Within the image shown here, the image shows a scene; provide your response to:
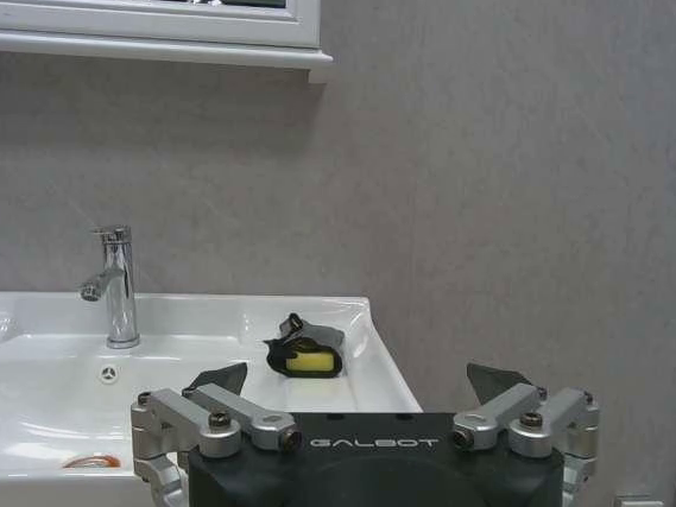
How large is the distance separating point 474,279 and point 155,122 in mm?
616

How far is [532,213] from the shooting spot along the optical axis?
0.848 metres

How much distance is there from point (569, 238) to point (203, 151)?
672 mm

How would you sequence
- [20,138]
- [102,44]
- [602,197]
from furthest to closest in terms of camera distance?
[602,197] → [20,138] → [102,44]

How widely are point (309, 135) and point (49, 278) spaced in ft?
1.648

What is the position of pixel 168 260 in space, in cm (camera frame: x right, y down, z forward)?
(-29.1, 1.3, 79.6)

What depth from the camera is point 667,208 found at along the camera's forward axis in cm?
87.2

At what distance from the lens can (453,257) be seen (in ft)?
2.773

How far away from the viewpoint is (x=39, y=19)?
0.625 metres

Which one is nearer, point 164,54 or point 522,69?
point 164,54

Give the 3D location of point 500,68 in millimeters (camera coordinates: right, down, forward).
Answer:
(280, -320, 809)

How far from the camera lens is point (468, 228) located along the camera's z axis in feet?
2.760

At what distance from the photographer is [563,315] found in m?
0.879

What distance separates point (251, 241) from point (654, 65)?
0.780 m

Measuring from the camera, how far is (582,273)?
0.872 m

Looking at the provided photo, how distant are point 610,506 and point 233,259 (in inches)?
35.67

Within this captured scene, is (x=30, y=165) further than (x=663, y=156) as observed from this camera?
No

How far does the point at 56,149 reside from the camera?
0.754 m

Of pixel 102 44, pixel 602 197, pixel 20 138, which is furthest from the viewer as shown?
pixel 602 197

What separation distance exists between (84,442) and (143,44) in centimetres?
56.1

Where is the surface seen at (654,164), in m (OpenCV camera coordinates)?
(0.582, -0.164, 0.859)

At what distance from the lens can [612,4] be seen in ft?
2.668

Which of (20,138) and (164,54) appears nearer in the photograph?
(164,54)
